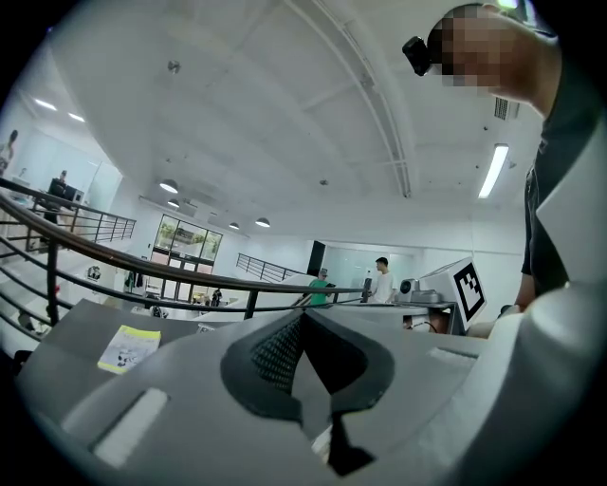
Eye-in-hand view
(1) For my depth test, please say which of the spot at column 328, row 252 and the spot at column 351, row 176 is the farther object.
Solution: The spot at column 328, row 252.
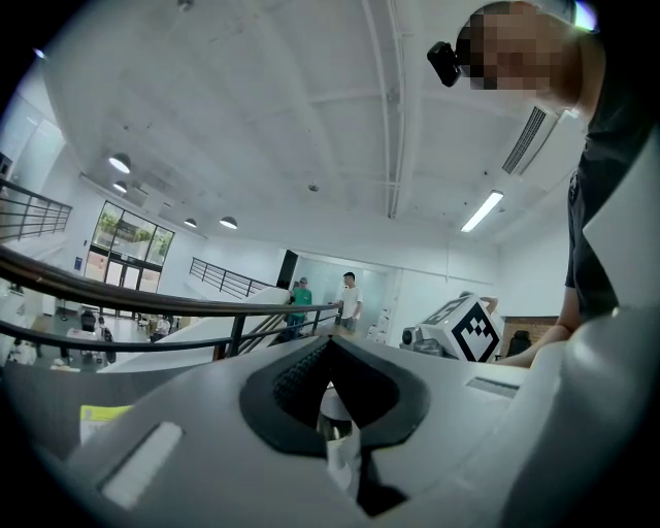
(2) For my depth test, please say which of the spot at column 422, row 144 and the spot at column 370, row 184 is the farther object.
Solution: The spot at column 370, row 184.
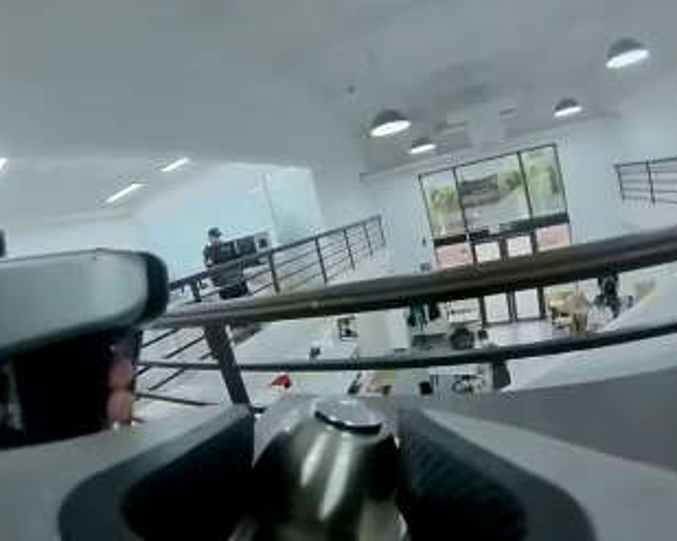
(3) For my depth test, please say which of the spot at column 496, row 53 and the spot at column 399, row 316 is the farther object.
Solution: The spot at column 399, row 316.
